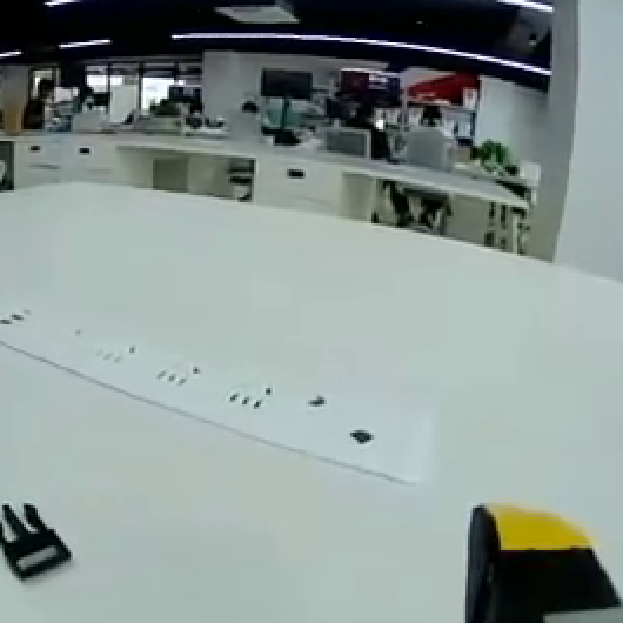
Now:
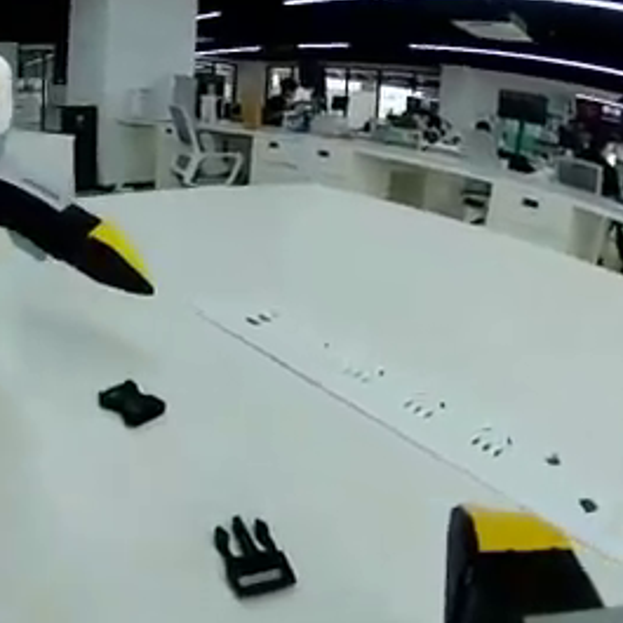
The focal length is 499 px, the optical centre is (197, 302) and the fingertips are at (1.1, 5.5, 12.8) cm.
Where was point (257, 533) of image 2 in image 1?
[27, 517]
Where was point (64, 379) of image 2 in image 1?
out of view
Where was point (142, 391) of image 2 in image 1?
out of view
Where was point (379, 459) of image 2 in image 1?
[139, 430]
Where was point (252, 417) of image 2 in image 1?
[11, 411]
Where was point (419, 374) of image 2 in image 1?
[175, 346]
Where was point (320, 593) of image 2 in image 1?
[97, 564]
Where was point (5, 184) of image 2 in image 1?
out of view
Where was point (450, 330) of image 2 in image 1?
[205, 300]
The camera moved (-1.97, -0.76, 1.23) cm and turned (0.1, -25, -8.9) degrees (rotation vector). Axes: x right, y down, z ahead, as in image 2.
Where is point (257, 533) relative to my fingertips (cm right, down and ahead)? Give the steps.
Same point in image 1: (27, 517)
Lens distortion: significant, but it mostly cancels in the depth
Corrected for the turn = (27, 517) rotated by (-0.1, 25, 8.9) degrees = (221, 494)
Parallax in y = 494 − 533 = -39 px
Pixels from centre = 494 − 302 = 192 px
Depth = (focal length × move down − pixels from centre × move ahead) / parallax = (499 × (-0.76) − 192 × 1.23) / (-39) = (-379.24 − 236.16) / (-39) = -615.4 / (-39) = 15.8 cm
Right of the camera ≈ 2.1 cm
Down from the camera ≈ 8.0 cm
Offset = (right, down, depth) − fingertips = (2.1, 8.0, 15.8) − (1.1, 5.5, 12.8) = (1.0, 2.5, 3.0) cm
Between the fingers? no
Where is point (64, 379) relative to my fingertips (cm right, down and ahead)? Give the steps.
Same point in image 1: out of view, so can't triangulate
Estimated depth ≈ 24.9 cm
Right of the camera ≈ -6.9 cm
Down from the camera ≈ 4.0 cm
Offset = (right, down, depth) − fingertips = (-6.9, 4.0, 24.9) − (1.1, 5.5, 12.8) = (-8.0, -1.5, 12.1) cm
Between the fingers? no
